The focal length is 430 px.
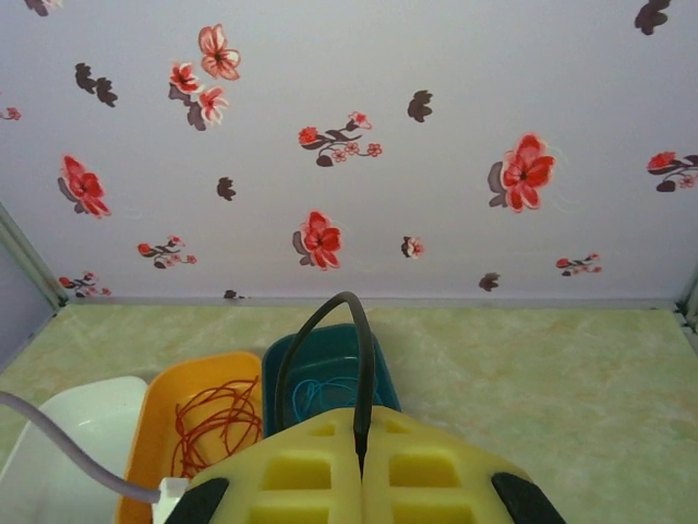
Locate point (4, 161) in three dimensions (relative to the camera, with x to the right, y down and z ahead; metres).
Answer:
(-0.596, -0.175, 0.722)

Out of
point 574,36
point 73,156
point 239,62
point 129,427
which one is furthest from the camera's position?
point 73,156

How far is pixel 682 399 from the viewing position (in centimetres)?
53.3

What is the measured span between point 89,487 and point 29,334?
1.545 ft

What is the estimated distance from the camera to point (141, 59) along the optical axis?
0.582 m

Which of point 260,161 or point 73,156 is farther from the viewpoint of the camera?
point 73,156

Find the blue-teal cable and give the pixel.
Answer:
(325,394)

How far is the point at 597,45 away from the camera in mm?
489

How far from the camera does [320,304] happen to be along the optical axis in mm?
774

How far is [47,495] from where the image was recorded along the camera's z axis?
1.777 ft

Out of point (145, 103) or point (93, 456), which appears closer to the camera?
point (93, 456)

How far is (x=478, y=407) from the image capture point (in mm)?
563

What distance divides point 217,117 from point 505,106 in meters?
0.401

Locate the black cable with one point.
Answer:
[363,360]

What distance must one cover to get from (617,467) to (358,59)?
57.9cm

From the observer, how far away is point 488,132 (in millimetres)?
571

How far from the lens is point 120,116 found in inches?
25.13

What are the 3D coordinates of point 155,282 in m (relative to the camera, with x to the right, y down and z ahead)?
(-0.394, 0.039, 0.847)

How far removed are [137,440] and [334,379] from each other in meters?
0.264
